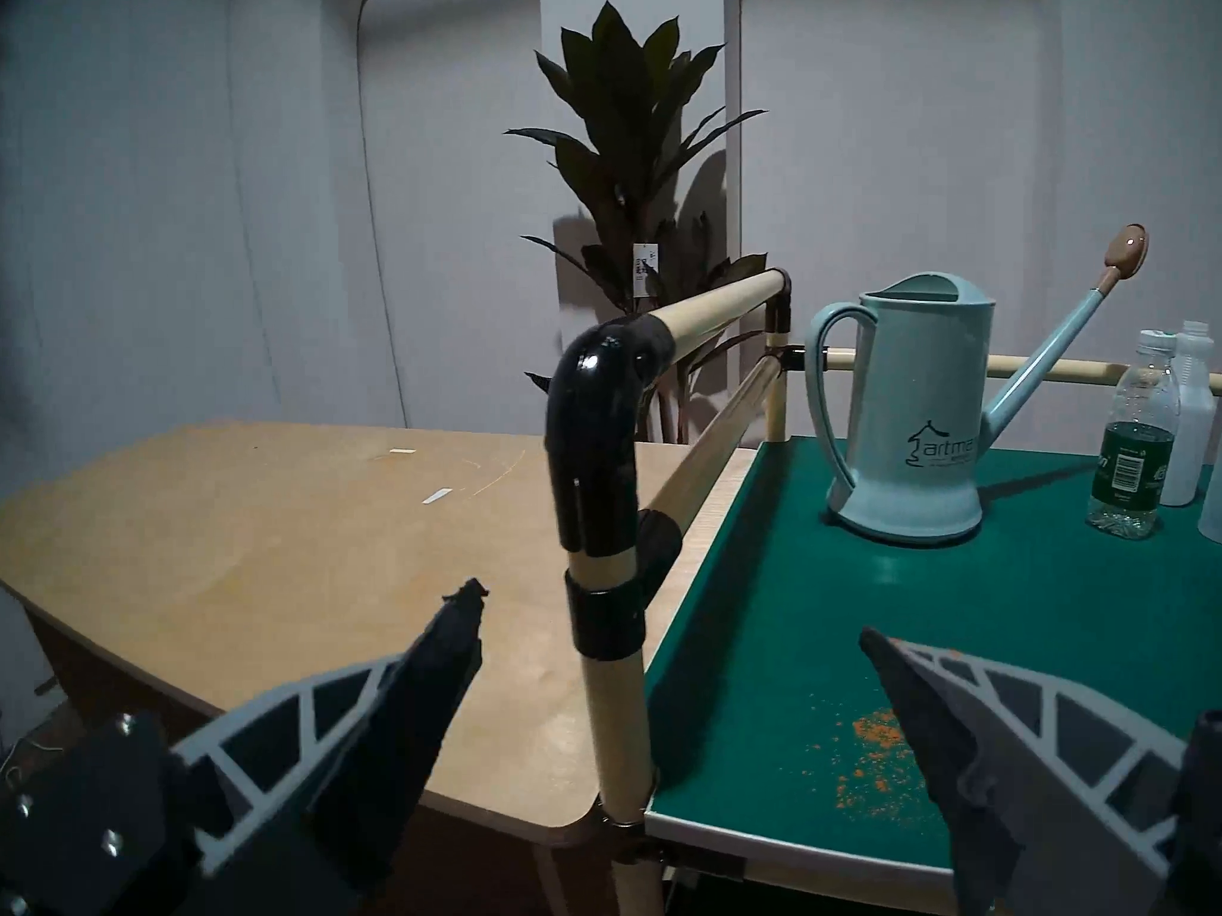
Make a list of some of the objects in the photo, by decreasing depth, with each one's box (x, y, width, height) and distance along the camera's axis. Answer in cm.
green potted plant: [506, 2, 261, 441]; 114.7 cm
white squeeze bottle: [1160, 320, 55, 186]; 50.2 cm
clear plastic bottle: [1086, 330, 94, 209]; 47.1 cm
light blue watering can: [805, 225, 343, 319]; 46.8 cm

